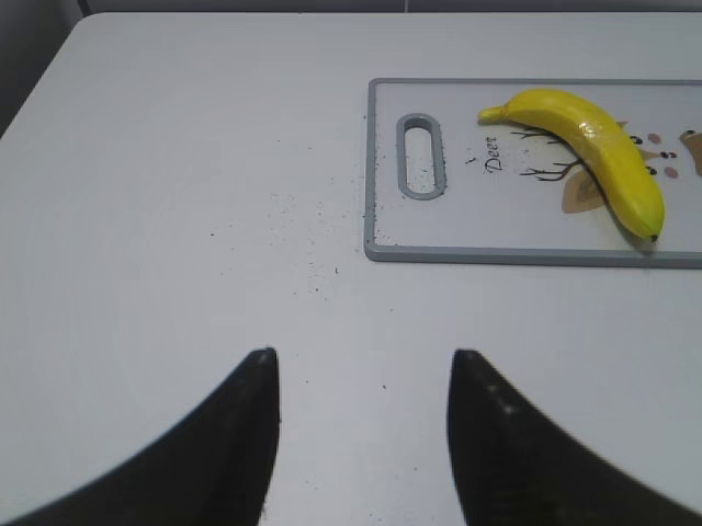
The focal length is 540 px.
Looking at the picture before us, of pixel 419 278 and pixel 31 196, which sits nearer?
pixel 419 278

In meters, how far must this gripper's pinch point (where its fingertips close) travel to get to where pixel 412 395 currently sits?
0.224

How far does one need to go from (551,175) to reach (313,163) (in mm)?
202

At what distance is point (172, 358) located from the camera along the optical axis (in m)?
0.356

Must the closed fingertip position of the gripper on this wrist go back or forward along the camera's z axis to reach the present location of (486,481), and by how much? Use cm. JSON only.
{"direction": "back", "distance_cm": 2.7}

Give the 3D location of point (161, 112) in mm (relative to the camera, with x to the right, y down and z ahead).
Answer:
(-190, -133, 533)

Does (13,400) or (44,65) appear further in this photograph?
(44,65)

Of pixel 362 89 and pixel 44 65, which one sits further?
pixel 44 65

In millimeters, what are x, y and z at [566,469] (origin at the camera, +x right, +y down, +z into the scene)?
(29, 30, 74)

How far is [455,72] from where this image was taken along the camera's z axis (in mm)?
556

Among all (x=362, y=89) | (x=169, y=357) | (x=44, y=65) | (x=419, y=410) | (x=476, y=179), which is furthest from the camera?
(x=44, y=65)

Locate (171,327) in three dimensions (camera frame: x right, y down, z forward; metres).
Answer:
(-0.126, 0.055, 0.373)

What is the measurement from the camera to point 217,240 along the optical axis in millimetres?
423

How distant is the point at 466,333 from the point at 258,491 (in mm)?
276

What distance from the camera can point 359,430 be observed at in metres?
0.321

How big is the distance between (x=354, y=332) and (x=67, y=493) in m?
0.189

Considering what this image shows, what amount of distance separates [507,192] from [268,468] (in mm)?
369

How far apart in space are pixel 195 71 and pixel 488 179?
0.336 metres

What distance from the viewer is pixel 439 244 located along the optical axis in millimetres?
406

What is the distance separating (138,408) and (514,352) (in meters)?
0.240

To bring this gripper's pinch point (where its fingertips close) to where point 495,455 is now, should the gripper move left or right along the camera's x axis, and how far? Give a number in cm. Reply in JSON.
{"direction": "right", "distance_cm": 2.1}

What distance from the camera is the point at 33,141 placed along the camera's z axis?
0.511 meters

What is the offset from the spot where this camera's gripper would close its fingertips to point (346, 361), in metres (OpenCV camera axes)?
(-0.008, 0.042, 0.230)

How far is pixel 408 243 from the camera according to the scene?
0.408m

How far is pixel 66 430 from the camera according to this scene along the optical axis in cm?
32.7

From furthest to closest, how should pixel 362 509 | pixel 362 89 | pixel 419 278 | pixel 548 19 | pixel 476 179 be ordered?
pixel 548 19, pixel 362 89, pixel 476 179, pixel 419 278, pixel 362 509

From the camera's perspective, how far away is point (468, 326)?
1.195 feet
